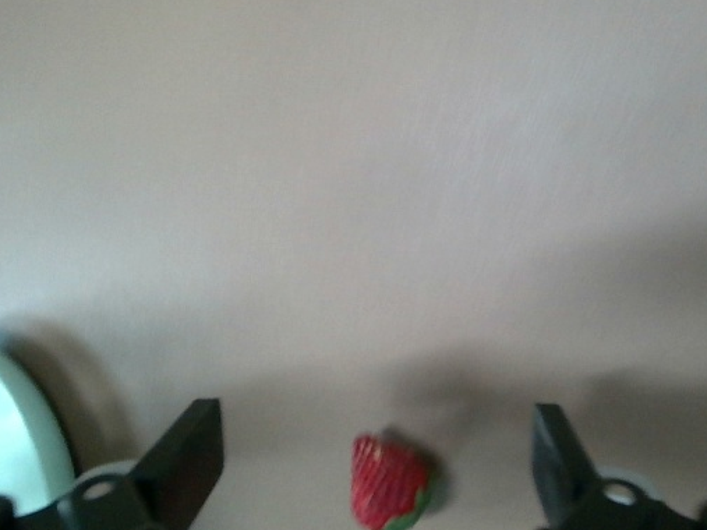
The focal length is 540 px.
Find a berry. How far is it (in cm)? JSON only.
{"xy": [388, 484], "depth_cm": 19.8}
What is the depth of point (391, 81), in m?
0.21
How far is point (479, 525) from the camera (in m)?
0.21
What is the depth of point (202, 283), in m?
0.26
